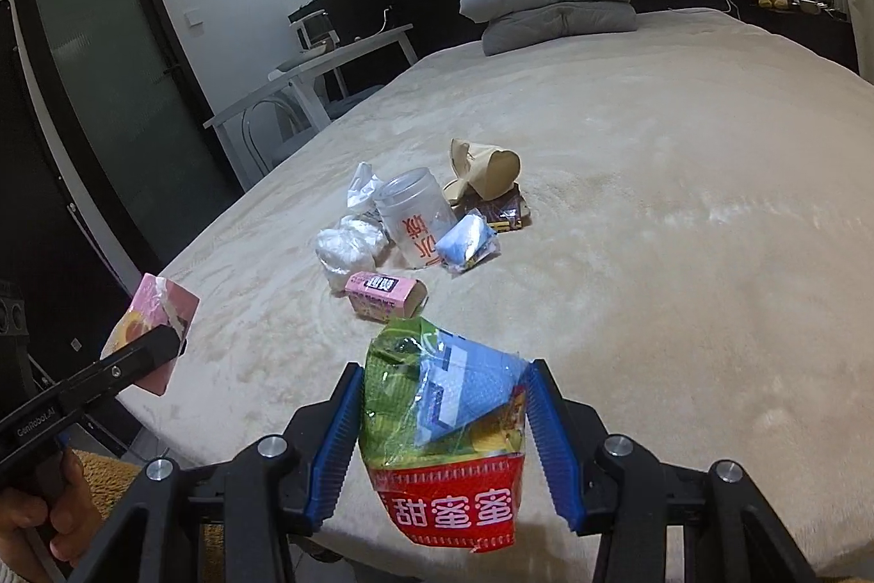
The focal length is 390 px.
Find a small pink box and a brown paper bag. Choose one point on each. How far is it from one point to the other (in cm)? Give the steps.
Small pink box: pixel (386, 292), depth ≈ 29.8 cm
Brown paper bag: pixel (485, 165), depth ≈ 34.0 cm
Gap in the image plane ≈ 13.7 cm
Depth gap = 34.0 - 29.8 = 4.2 cm
Straight-line distance = √(gap in the image plane² + depth gap²) = √(13.7² + 4.2²) = 14.3 cm
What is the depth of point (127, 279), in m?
1.068
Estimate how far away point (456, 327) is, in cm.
27.5
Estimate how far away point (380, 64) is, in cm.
193.5
